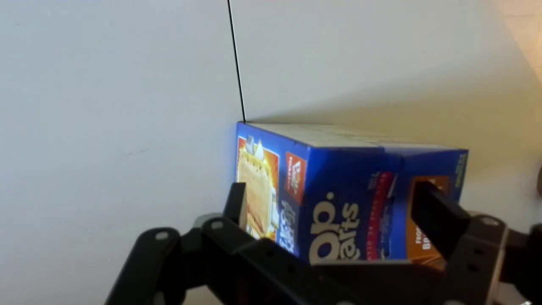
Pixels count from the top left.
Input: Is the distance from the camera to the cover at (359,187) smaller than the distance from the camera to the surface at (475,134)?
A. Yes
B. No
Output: A
